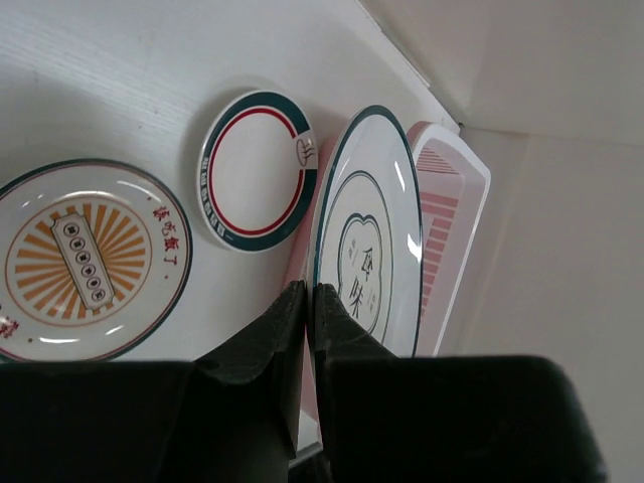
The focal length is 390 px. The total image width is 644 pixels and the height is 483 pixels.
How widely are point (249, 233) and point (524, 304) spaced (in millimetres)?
658

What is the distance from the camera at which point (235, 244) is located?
0.44 metres

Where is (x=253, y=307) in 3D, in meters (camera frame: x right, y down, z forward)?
(-0.092, 0.077, 0.505)

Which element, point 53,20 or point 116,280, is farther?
point 116,280

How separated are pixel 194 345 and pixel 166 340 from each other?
40mm

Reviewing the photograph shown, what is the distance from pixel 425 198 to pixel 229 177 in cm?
40.7

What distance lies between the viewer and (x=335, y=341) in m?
0.09

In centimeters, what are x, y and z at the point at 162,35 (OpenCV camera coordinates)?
(-13.5, -17.6, 32.4)

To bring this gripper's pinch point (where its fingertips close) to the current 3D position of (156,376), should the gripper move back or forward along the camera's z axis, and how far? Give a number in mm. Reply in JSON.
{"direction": "back", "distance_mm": 116}

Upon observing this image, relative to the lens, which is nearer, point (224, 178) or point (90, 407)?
point (90, 407)

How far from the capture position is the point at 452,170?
63.5cm

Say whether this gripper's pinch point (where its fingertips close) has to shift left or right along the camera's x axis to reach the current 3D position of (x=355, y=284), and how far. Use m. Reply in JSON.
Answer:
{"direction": "right", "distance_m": 0.022}

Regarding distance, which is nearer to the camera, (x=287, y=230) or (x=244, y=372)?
(x=244, y=372)

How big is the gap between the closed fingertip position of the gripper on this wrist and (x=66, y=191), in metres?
0.25

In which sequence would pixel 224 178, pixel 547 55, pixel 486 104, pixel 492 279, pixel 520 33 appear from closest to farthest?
pixel 224 178 < pixel 520 33 < pixel 547 55 < pixel 486 104 < pixel 492 279

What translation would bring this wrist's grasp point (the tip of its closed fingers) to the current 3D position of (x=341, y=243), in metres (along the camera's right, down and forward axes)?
(0.014, -0.018, 0.040)

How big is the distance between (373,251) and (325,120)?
1.114 ft

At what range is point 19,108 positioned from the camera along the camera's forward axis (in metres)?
0.26

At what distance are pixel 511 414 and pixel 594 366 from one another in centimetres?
92.0

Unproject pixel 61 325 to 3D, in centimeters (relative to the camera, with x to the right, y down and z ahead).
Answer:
(-21.7, 6.5, 32.1)

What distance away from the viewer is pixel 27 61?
26.1 cm

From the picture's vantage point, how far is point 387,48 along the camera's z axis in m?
0.58

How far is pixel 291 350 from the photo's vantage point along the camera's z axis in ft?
0.31

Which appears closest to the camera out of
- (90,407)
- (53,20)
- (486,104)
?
(90,407)

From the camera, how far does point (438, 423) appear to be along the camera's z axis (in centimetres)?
3.1

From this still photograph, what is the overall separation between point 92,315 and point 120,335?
34 millimetres

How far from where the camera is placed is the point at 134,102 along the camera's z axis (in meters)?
0.32
